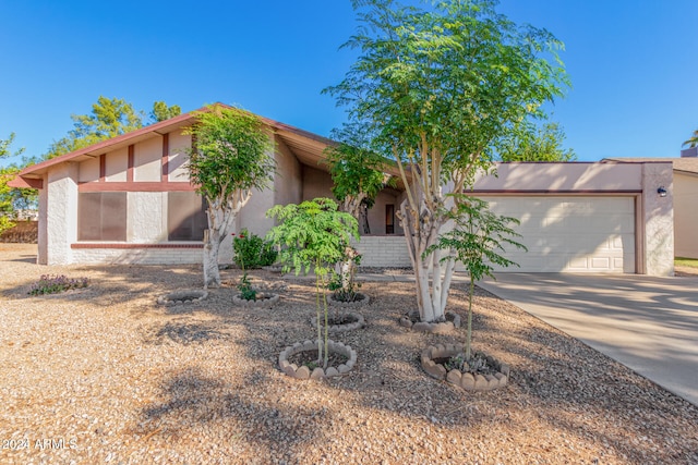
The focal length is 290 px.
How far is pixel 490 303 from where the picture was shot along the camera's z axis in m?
5.40

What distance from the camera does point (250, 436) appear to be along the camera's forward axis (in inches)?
80.4

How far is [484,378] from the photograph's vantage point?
261 cm

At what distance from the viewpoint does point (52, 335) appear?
3844 mm

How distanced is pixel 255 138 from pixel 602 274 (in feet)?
33.4

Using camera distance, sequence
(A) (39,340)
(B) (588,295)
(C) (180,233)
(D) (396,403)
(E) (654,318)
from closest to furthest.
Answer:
(D) (396,403), (A) (39,340), (E) (654,318), (B) (588,295), (C) (180,233)

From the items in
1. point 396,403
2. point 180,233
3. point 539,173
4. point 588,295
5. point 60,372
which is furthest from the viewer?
point 180,233

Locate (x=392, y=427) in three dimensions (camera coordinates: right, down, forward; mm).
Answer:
(311, 1408, 2105)

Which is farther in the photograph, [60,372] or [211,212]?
[211,212]

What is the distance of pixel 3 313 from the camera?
4738 millimetres

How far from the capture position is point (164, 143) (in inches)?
415

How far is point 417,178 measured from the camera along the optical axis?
170 inches

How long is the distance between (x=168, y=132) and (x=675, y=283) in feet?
51.5

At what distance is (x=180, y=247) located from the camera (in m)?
10.4

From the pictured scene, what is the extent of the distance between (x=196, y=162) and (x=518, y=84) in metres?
6.13

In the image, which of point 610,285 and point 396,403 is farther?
point 610,285

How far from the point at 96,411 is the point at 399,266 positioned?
831 centimetres

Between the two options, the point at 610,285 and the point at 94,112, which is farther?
the point at 94,112

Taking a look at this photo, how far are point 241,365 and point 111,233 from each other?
1073cm

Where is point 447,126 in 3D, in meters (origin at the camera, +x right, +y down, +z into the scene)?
(1.23, -1.32, 3.63)

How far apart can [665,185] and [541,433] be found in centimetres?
1027

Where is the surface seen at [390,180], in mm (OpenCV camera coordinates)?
(1261, -1572, 8766)

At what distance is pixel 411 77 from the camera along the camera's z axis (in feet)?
11.3
